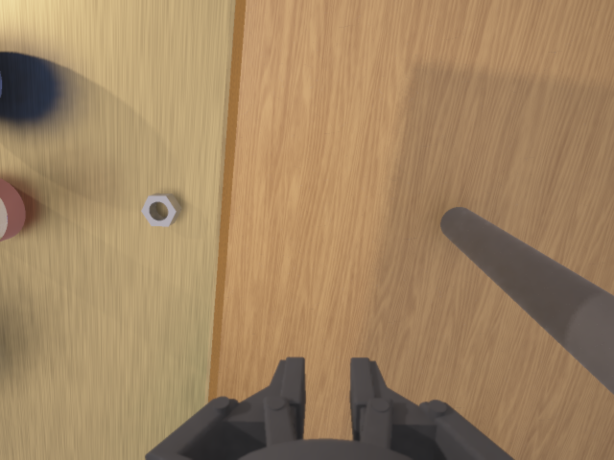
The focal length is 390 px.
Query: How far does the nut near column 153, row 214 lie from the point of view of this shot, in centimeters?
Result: 25.0
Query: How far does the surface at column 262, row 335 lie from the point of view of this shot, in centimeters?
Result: 115.2
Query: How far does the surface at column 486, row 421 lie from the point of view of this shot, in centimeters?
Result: 118.0
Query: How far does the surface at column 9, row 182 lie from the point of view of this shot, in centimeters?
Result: 25.6
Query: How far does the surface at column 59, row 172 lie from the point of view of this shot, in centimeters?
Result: 25.2
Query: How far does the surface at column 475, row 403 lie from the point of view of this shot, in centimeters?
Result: 116.8
